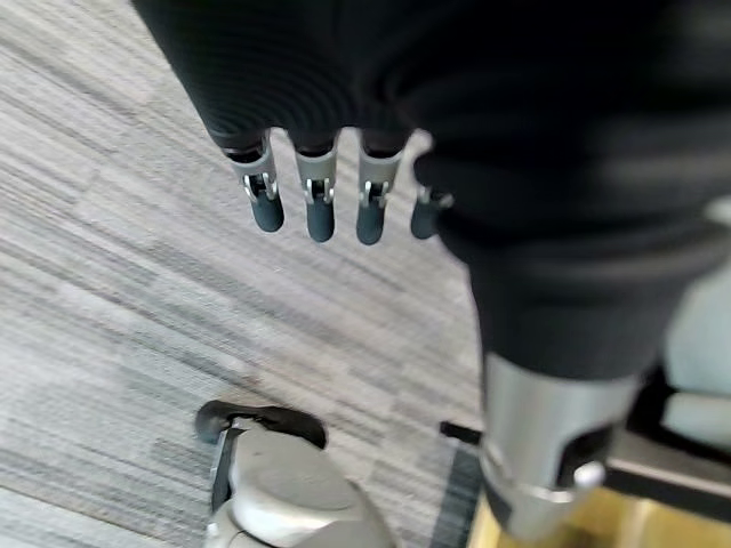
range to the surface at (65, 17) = 18.9 inches
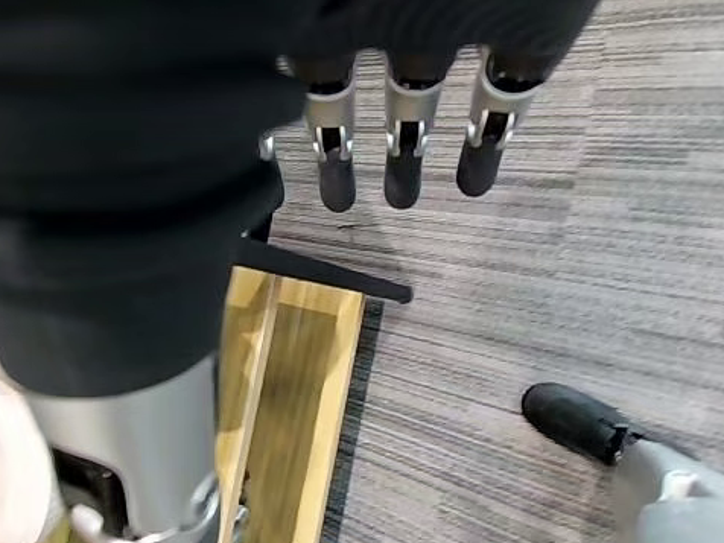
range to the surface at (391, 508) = 25.7 inches
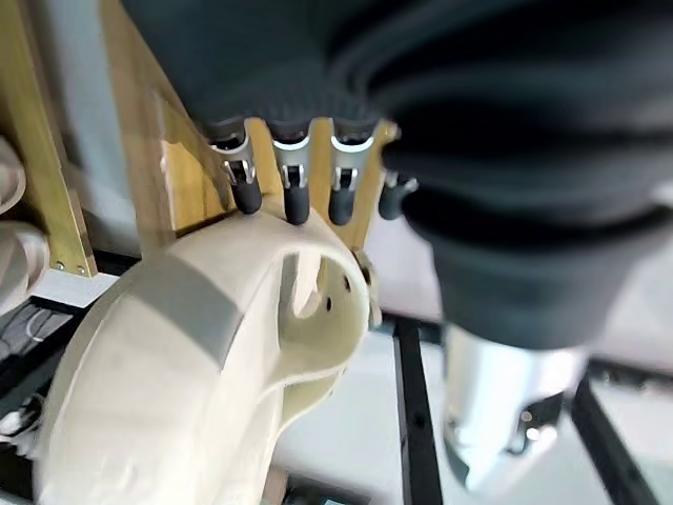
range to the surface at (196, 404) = 4.3 inches
